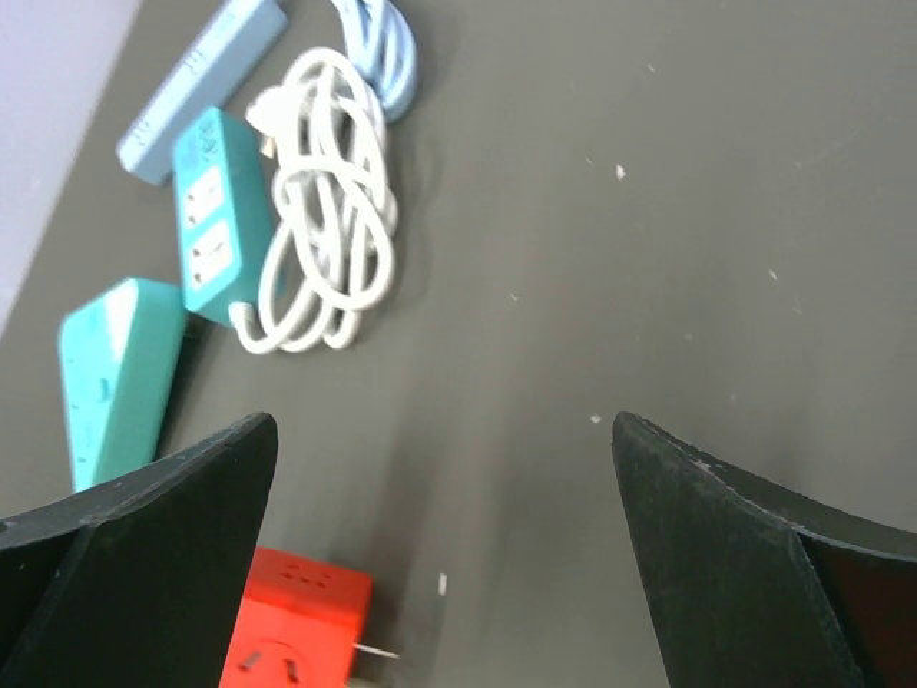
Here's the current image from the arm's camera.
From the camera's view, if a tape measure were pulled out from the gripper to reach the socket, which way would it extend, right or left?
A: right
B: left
B
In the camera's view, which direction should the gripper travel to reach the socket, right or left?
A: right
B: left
B
